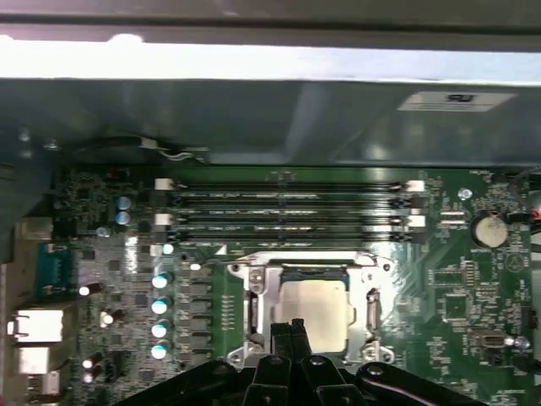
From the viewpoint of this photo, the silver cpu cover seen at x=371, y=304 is 20.4 centimeters away.
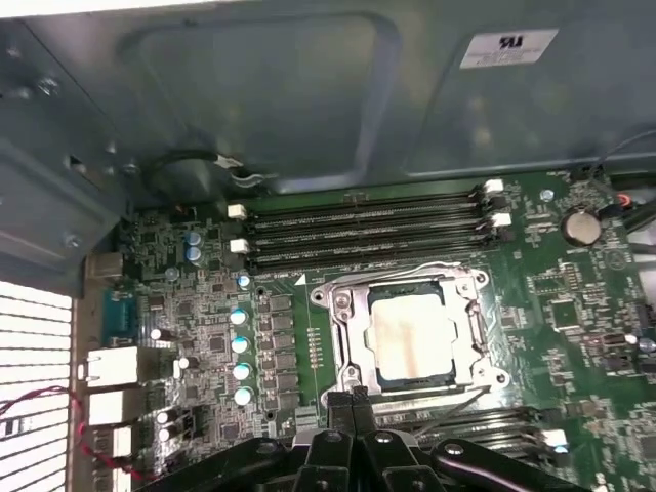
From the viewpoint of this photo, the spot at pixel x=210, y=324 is 22.5 centimeters away.
